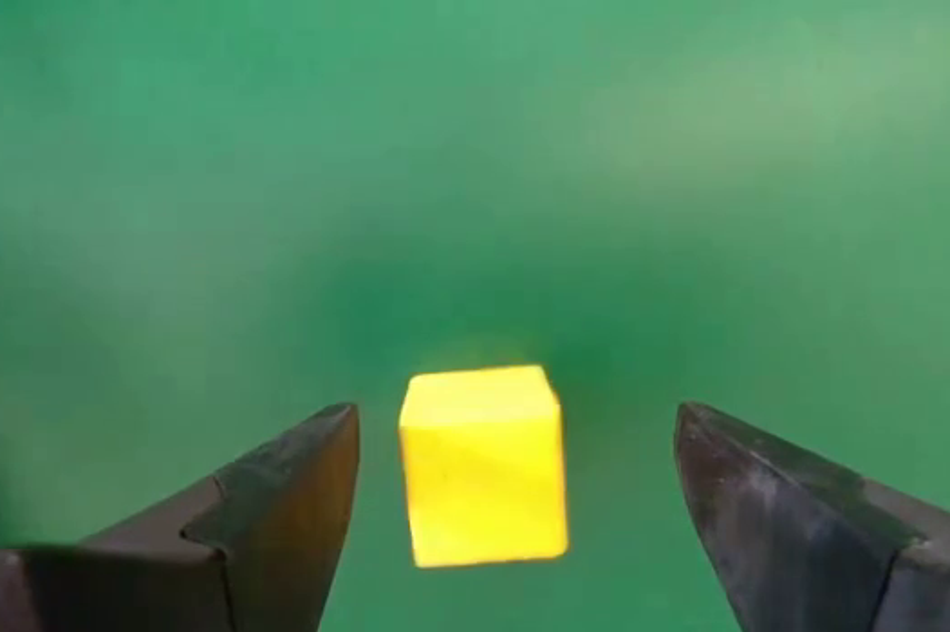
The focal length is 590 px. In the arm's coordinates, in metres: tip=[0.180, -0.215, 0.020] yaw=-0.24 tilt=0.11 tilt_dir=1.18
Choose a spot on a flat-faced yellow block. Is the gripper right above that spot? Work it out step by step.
Flat-faced yellow block: at (479, 427)
Spot straight below the gripper: (523, 430)
Error right in the picture ≈ -0.008 m
Error up in the picture ≈ 0.001 m
Picture right, in the arm's axes = (cos(yaw), sin(yaw)) = (cos(-0.24), sin(-0.24)) = (0.971, -0.238)
Picture up, in the arm's axes = (-sin(yaw), cos(yaw)) = (0.238, 0.971)
Move = error right × picture right + error up × picture up = -0.008 × (0.971, -0.238) + 0.001 × (0.238, 0.971) = (-0.008, 0.003) m
Target = tip + move = (0.180, -0.215) + (-0.008, 0.003) = (0.172, -0.212) m
Length of the move = √((-0.008)² + 0.003²) = 0.009 m
Lined up (within 0.02 m)? 0.009 < 0.02, so yes
